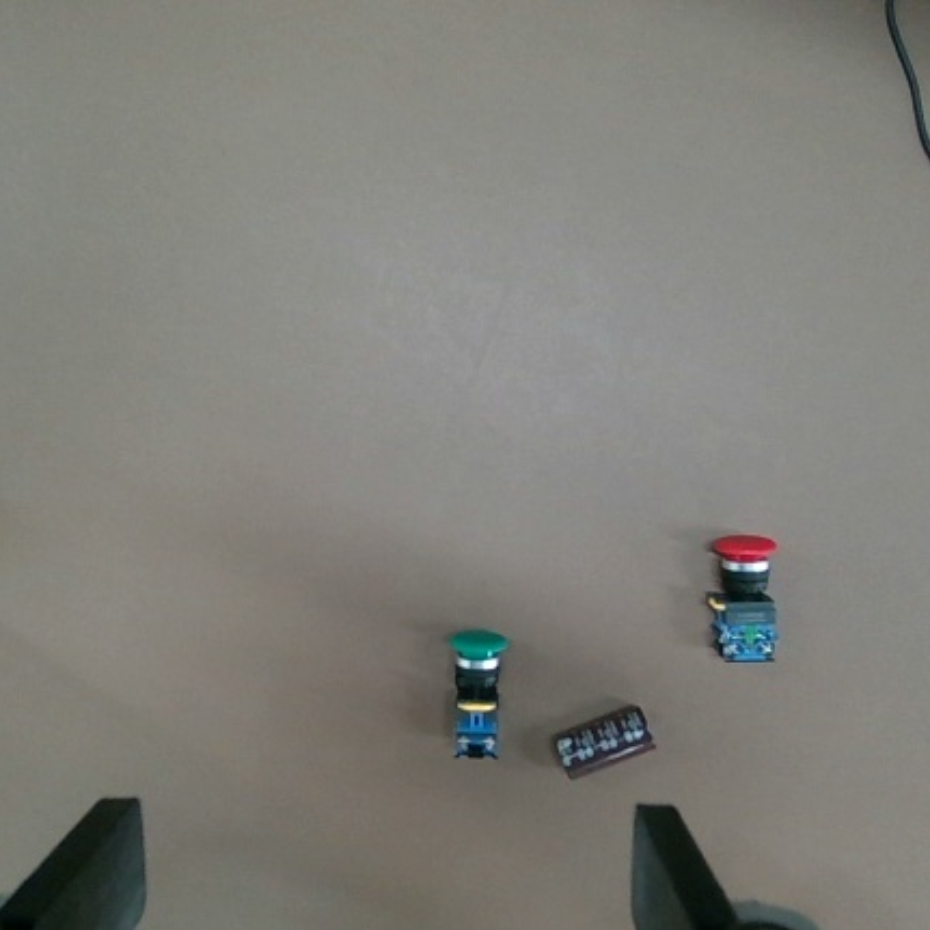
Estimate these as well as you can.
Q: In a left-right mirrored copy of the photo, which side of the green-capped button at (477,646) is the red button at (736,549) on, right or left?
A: left
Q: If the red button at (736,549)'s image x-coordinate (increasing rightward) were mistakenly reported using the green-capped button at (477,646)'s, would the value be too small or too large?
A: too small
